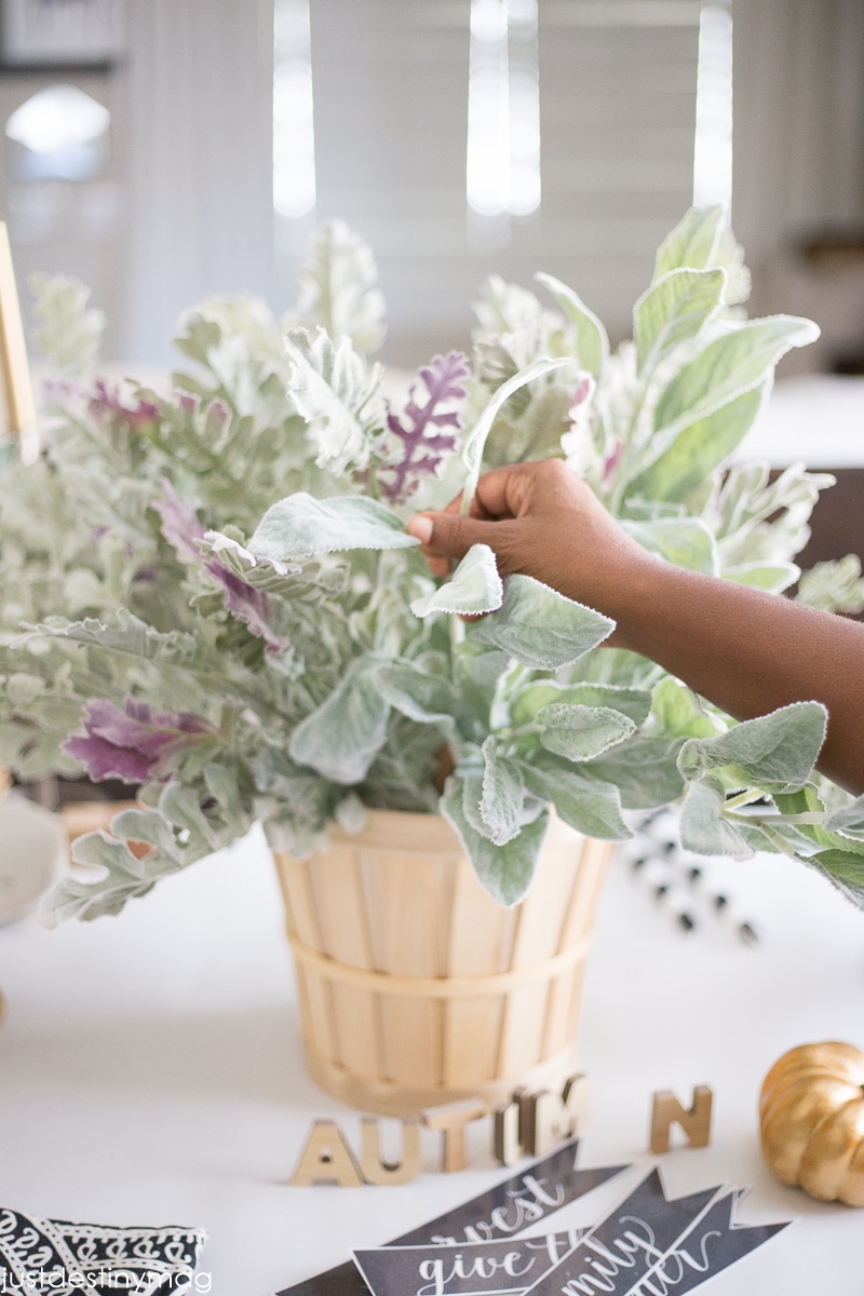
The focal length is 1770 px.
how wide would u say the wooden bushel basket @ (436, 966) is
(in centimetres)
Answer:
18.6 centimetres
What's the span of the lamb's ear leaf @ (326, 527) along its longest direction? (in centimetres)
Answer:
7.8 centimetres
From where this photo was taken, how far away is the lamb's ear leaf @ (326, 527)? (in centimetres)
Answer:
92.7 centimetres
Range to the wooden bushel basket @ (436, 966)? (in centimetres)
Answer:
111.1 centimetres
